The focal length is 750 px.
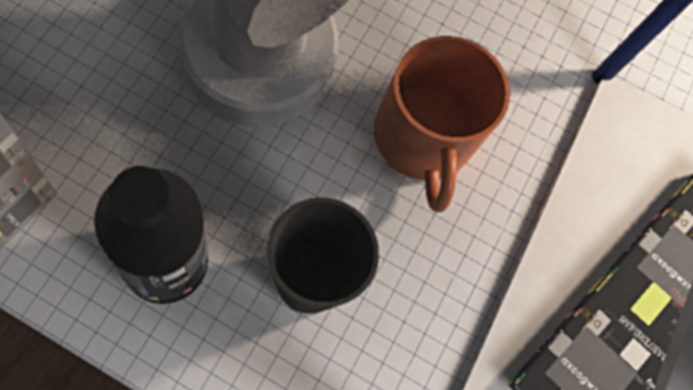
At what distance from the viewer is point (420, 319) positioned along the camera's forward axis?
53.8 cm

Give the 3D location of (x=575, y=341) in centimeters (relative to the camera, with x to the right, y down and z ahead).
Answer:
(15.2, 9.8, 52.4)

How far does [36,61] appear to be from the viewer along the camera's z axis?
55.6 centimetres

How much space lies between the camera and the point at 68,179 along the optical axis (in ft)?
1.75

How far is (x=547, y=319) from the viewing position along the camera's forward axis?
1.780 ft

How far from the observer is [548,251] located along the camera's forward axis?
559 millimetres

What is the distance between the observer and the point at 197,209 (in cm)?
42.5

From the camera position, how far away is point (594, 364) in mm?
521

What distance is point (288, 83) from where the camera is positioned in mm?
542

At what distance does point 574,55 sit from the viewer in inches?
24.55
